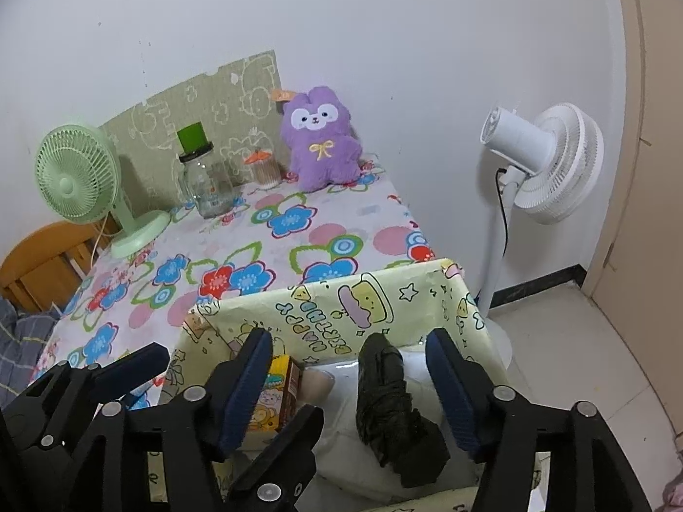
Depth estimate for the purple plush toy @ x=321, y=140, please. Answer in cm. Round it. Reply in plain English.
Measured from the camera, the purple plush toy @ x=321, y=140 is 51 cm away.
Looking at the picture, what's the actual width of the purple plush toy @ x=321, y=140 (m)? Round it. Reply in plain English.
Measured across, the purple plush toy @ x=321, y=140 comes to 0.13 m.
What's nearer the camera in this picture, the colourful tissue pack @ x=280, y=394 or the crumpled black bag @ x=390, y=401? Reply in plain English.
Of the colourful tissue pack @ x=280, y=394 and the crumpled black bag @ x=390, y=401, nearest the camera position is the crumpled black bag.
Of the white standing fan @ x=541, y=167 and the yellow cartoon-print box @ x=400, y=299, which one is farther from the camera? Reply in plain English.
Comparing the yellow cartoon-print box @ x=400, y=299 with the white standing fan @ x=541, y=167, the object at greater depth is the white standing fan.
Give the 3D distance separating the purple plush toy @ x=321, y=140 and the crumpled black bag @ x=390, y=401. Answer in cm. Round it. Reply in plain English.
The direct distance between the purple plush toy @ x=321, y=140 and the crumpled black bag @ x=390, y=401 works out to 47 cm.
